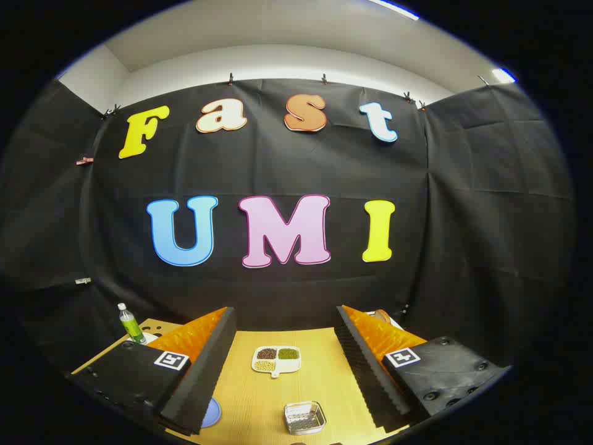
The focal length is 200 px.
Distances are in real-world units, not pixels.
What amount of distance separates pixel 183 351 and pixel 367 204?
2.861 ft

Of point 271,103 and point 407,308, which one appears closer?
point 271,103

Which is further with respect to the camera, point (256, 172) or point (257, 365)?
point (256, 172)

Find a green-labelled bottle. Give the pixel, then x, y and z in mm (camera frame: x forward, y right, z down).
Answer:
[131,324], at (450, -594, 416)

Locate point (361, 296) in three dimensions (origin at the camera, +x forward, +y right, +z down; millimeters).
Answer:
(839, 303, 384)

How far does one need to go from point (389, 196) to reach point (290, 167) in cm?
47.7

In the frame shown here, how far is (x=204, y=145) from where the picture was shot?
734 mm

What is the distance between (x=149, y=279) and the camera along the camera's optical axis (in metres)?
0.71

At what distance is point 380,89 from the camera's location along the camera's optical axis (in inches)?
35.33

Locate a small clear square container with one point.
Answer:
[304,417]

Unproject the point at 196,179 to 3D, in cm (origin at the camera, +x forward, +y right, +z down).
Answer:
(73.3, -40.3, -20.4)

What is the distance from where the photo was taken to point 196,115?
72.4 cm

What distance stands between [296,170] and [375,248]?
516 millimetres

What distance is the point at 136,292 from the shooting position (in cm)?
70.4

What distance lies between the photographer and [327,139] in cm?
82.5

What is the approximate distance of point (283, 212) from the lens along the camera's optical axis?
78.6 cm

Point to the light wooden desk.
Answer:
(319, 386)

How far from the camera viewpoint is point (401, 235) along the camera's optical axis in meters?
0.88

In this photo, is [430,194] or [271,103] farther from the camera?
[430,194]

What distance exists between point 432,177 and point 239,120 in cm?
102.2
